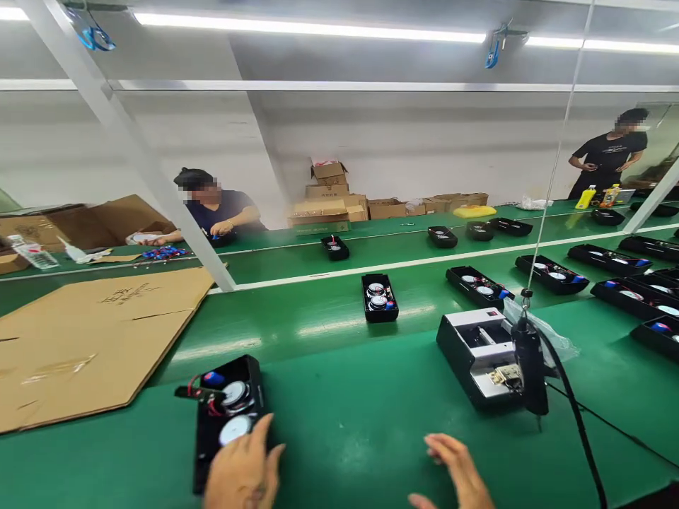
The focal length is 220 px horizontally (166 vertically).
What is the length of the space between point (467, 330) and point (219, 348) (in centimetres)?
66.1

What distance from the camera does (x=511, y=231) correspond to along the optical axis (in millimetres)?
1123

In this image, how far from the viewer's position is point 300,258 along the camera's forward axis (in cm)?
120.7

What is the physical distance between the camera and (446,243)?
109.5 cm

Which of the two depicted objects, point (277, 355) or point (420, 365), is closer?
point (420, 365)

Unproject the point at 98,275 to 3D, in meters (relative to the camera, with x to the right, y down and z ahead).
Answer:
(-1.174, 0.136, 1.292)

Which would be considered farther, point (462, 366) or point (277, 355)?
point (277, 355)

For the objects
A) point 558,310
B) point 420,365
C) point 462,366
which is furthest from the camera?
point 558,310

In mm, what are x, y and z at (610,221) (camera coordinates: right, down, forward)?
(1662, -274, 1131)

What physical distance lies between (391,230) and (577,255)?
885mm

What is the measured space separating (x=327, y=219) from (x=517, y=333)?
114.5cm

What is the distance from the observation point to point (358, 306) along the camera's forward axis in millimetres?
771

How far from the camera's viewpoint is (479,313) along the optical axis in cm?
44.7

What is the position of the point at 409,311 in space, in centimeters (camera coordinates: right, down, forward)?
(22.8, 24.5, 69.3)

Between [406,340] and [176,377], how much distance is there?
57.0cm

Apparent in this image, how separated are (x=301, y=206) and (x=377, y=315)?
1235 millimetres

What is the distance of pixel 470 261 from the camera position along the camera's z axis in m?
0.812

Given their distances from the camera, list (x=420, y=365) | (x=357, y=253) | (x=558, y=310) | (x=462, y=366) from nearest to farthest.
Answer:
(x=462, y=366) → (x=420, y=365) → (x=558, y=310) → (x=357, y=253)

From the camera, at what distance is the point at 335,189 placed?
2795mm

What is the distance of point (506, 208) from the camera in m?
1.598

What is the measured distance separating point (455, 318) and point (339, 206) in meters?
1.270

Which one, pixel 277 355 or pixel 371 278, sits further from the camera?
pixel 371 278

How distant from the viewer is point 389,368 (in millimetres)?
502
